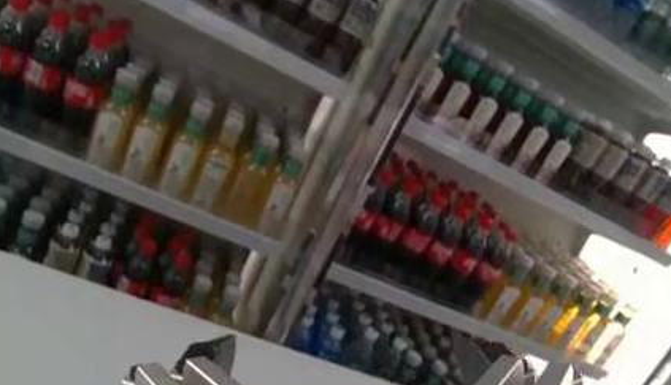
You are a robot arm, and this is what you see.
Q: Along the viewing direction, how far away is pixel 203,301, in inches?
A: Close to 43.0 inches.
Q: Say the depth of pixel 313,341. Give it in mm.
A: About 1211 millimetres.
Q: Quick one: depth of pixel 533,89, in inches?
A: The depth is 46.2 inches.
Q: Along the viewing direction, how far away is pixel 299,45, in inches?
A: Maybe 41.2 inches.
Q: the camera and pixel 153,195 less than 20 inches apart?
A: no
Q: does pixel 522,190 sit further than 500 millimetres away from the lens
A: yes
